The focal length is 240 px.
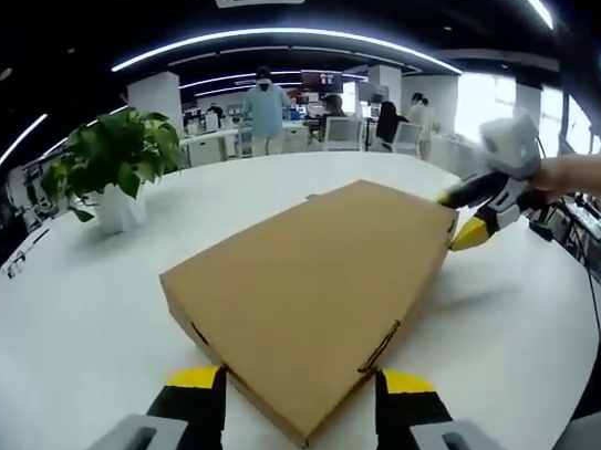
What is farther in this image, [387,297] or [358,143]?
[358,143]

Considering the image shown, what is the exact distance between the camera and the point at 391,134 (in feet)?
9.15

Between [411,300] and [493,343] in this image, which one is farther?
[493,343]

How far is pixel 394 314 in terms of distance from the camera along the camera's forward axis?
0.12 metres

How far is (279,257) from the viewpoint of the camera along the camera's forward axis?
6.36 inches

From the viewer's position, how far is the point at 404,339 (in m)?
0.20

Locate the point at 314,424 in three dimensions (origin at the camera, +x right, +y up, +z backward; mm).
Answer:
(6, -78, -68)

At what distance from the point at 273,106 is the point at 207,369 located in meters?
2.73

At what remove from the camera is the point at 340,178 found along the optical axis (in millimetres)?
665

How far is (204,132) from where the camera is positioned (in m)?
4.73

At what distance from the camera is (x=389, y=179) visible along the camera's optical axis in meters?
0.67

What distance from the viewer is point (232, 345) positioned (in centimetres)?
10.1

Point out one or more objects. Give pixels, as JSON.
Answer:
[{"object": "tabletop", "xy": [82, 317]}]

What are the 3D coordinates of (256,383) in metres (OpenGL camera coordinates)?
(-0.020, -0.069, -0.084)

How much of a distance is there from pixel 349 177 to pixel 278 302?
0.60m

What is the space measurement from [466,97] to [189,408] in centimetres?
561.8

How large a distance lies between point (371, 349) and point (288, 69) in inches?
264.09
